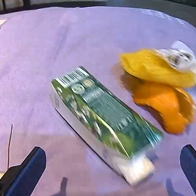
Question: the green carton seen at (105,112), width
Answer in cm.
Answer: 5.5 cm

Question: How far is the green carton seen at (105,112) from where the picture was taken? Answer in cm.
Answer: It's about 16.1 cm away.

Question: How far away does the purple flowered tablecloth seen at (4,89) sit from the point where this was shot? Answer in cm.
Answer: About 21.3 cm.

